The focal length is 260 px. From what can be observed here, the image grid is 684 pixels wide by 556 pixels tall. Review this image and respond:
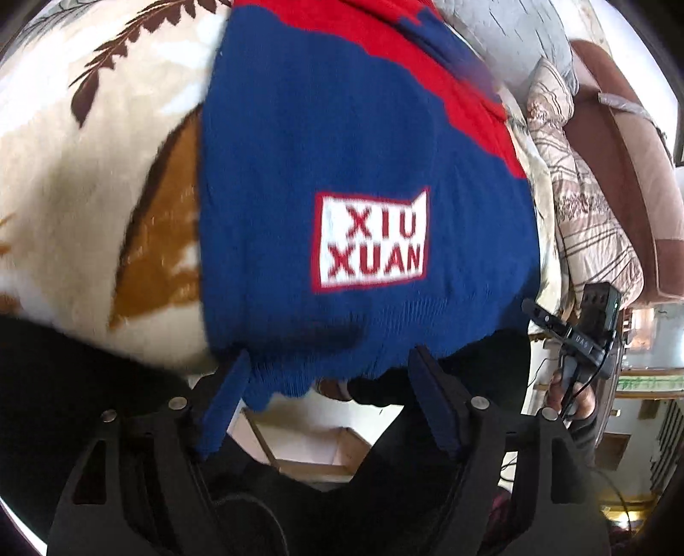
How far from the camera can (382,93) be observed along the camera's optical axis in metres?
0.153

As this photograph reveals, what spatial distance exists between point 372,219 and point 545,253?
38.7cm

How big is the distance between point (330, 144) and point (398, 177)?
0.159ft

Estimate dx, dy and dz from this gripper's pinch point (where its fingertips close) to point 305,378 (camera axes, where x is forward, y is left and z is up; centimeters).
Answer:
(0.6, 1.3, -1.9)

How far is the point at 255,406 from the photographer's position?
125mm

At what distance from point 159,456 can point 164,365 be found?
6.4 cm

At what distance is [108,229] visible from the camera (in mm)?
86

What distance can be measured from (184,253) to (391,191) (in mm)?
120

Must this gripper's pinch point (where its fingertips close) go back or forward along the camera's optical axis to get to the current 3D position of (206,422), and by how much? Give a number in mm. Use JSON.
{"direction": "back", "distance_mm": 65}

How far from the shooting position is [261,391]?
12.6cm

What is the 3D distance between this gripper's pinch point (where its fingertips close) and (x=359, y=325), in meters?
0.026

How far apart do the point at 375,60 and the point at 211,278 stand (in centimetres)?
19.7

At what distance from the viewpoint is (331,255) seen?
135 millimetres

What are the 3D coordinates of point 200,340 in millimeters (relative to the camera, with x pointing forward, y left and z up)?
(110, 60, -28)

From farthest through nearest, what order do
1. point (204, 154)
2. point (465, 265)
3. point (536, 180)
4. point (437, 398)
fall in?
point (536, 180) > point (465, 265) > point (204, 154) > point (437, 398)

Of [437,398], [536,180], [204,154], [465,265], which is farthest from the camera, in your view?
[536,180]

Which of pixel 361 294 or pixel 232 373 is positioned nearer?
pixel 232 373

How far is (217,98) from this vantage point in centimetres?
10.3

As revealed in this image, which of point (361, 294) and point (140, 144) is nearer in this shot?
point (140, 144)

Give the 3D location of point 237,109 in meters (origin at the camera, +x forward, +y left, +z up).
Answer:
(0.109, 0.048, 0.088)

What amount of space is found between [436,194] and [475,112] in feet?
0.594

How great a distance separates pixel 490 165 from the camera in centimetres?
22.2

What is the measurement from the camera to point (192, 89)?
10.0 cm

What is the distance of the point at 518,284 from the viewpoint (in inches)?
10.13

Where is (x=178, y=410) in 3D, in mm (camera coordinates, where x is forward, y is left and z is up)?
(66, 48, -41)

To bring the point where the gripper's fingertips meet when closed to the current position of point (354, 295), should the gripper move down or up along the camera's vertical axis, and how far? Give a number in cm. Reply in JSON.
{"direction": "up", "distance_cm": 2.6}
